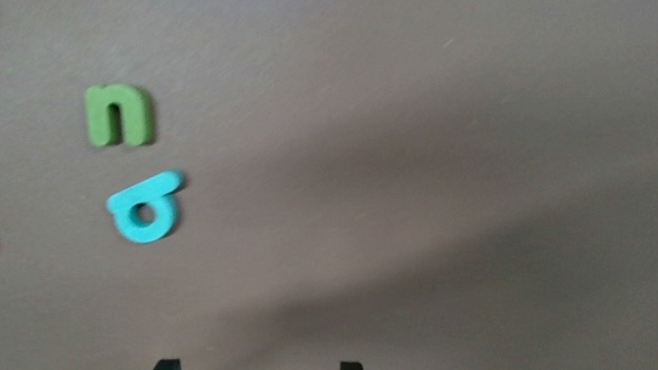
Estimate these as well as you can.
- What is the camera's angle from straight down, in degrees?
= 9
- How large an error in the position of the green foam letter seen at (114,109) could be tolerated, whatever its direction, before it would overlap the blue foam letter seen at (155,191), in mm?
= 13
